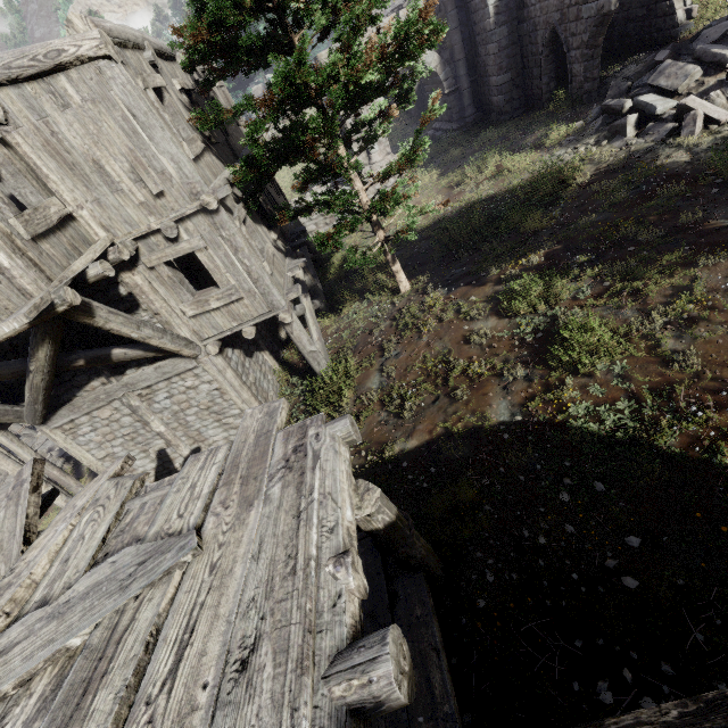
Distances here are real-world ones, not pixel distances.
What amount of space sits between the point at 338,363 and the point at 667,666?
8.86 meters

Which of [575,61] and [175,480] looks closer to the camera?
[175,480]

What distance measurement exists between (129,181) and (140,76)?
1776mm

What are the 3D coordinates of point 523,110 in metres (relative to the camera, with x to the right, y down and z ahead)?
(7.73, -12.24, 17.61)

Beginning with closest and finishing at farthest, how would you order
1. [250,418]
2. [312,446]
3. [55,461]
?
[312,446] → [250,418] → [55,461]

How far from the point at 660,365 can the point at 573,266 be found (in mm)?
3458

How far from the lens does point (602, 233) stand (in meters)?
8.35

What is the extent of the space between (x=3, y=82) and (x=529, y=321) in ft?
33.8

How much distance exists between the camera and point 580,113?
45.2 feet

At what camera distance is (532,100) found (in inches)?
672

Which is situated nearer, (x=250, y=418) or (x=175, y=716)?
(x=175, y=716)

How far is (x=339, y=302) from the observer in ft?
45.2

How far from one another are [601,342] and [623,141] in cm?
844

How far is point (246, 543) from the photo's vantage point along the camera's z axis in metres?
2.43

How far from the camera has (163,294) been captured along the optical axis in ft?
26.8

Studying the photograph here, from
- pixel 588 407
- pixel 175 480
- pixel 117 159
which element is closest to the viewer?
pixel 175 480

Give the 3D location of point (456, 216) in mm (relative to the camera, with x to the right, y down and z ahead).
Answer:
(3480, -5530, 13664)

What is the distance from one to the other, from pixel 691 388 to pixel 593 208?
607 centimetres

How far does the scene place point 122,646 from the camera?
6.73 ft

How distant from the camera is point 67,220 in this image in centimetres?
670

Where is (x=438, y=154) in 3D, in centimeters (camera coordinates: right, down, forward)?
(406, -1142, 1981)

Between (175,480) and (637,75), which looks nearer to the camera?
(175,480)

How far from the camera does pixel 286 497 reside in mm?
2674
